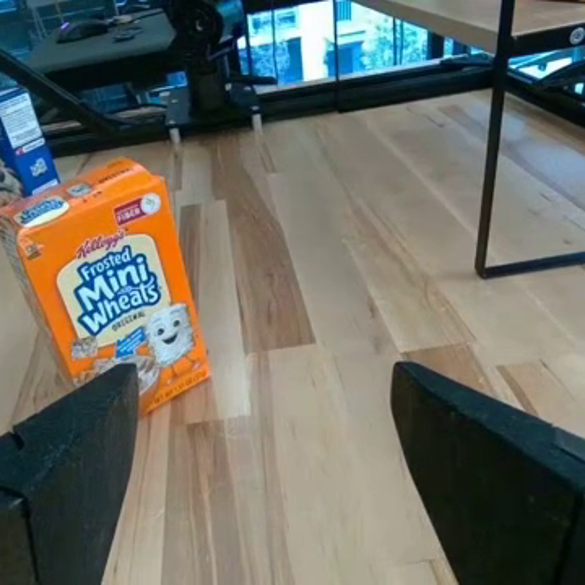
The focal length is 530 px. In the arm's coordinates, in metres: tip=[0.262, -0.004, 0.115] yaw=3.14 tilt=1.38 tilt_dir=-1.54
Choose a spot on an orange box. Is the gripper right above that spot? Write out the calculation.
Orange box: at (90, 241)
Spot straight below the gripper: below the picture
Offset right in the picture ≈ -0.073 m
Offset up in the picture ≈ 0.129 m
Picture right, in the arm's axes = (cos(yaw), sin(yaw)) = (cos(3.14), sin(3.14)) = (-1.000, 0.002)
Picture up, in the arm's axes = (-sin(yaw), cos(yaw)) = (-0.002, -1.000)
Move = offset right × picture right + offset up × picture up = -0.073 × (-1.000, 0.002) + 0.129 × (-0.002, -1.000) = (0.073, -0.129) m
Goal = tip + move = (0.262, -0.004) + (0.073, -0.129) = (0.335, -0.133) m
Length of the move = √(0.073² + (-0.129)²) = 0.148 m
Lined up (within 0.02 m)? 0.148 ≥ 0.02, so no
